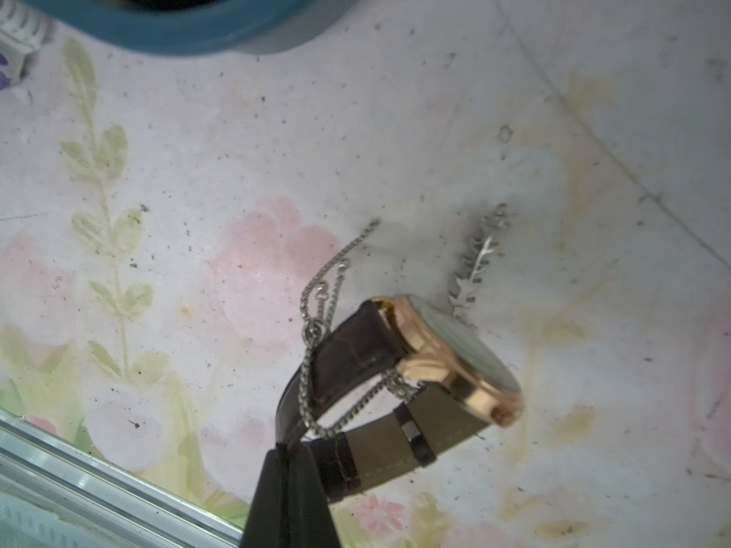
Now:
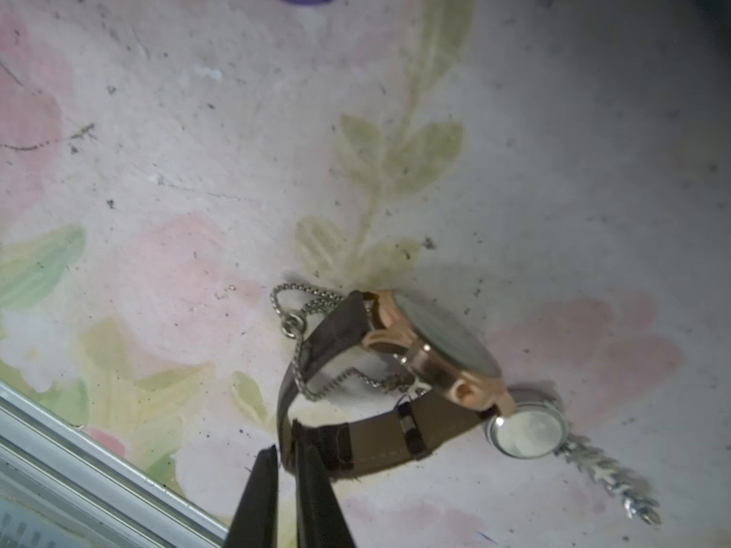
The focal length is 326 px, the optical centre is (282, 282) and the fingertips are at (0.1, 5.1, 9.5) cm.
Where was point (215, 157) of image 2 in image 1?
[13, 192]
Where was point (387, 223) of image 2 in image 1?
[115, 202]
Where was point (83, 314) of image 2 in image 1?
out of view
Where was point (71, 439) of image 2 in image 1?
[21, 428]
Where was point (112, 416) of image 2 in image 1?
[37, 401]
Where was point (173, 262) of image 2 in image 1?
[22, 271]
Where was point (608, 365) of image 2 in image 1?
[295, 260]
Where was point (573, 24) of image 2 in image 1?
[141, 44]
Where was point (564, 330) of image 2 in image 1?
[253, 242]
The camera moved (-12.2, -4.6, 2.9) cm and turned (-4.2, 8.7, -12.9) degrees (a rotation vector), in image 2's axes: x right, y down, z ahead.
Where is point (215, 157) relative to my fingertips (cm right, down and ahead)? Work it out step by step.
Match in image 1: (13, 192)
Lens distortion: small
Without the rotation = (13, 192) rotated by (4.2, -8.7, 12.9) degrees = (-57, 74)
Shift in x = -57 − 215 = -272 px
Pixels from centre = -57 − 282 = -339 px
Depth = (focal length × move right − pixels from centre × move ahead) ÷ shift = (326 × (-12.2) − (-339) × 2.9) ÷ (-272) = (-3977.2 − (-983.1)) ÷ (-272) = -2994.1 ÷ (-272) = 11.0 cm
Right of the camera ≈ -2.2 cm
Down from the camera ≈ -3.9 cm
From the fingertips = (right, down, depth) − fingertips = (-2.2, -3.9, 11.0) − (0.1, 5.1, 9.5) = (-2.3, -9.0, 1.5) cm
Would the fingertips close on that exact spot? no
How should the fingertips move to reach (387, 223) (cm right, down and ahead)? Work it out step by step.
Match in image 1: (115, 202)
Lens distortion: small
Without the rotation = (115, 202) rotated by (4.2, -8.7, 12.9) degrees = (70, 121)
Shift in x = 70 − 387 = -317 px
Pixels from centre = 70 − 282 = -212 px
Depth = (focal length × move right − pixels from centre × move ahead) ÷ shift = (326 × (-12.2) − (-212) × 2.9) ÷ (-317) = (-3977.2 − (-614.8)) ÷ (-317) = -3362.4 ÷ (-317) = 10.6 cm
Right of the camera = (x − centre x) × depth ÷ focal length = (387 − 282) × 10.6 ÷ 326 = 3.4 cm
Down from the camera = (y − centre y) × depth ÷ focal length = (223 − 282) × 10.6 ÷ 326 = -1.9 cm
From the fingertips = (right, down, depth) − fingertips = (3.4, -1.9, 10.6) − (0.1, 5.1, 9.5) = (3.3, -7.0, 1.1) cm
Would the fingertips close on that exact spot? no
